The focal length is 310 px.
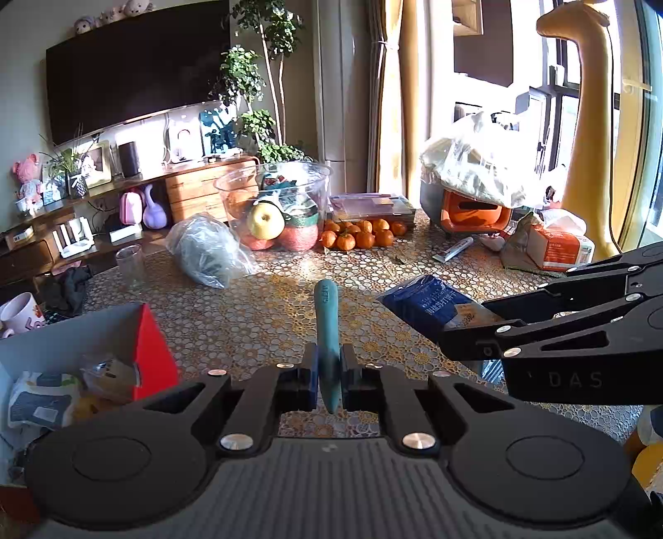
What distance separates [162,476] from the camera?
0.045 meters

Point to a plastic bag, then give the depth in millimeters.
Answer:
[207, 249], 482 millimeters

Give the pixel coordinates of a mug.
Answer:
(18, 315)

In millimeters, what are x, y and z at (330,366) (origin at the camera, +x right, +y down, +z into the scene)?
(1, 35, 117)

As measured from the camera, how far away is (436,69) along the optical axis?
1.299 meters

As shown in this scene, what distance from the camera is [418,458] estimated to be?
5.4cm

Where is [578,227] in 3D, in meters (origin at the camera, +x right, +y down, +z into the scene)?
(0.514, -0.100, 0.480)

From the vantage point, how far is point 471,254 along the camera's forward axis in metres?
0.578

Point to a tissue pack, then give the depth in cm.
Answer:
(555, 244), 47.2 cm

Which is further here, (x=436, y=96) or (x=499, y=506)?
(x=436, y=96)

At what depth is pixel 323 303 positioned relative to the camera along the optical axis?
0.120 m

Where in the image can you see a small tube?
(453, 249)

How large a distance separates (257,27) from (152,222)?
1239 mm

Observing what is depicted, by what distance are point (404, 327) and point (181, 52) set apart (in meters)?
1.835

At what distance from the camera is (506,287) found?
47.8 cm

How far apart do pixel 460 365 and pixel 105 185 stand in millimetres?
1974

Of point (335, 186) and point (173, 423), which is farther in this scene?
point (335, 186)

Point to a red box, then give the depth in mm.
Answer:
[151, 352], 267 mm

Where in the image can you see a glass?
(131, 265)

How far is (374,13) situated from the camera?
3.793 feet

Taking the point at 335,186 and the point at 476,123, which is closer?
the point at 476,123

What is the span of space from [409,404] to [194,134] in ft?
6.542

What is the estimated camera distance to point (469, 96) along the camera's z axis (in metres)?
1.488
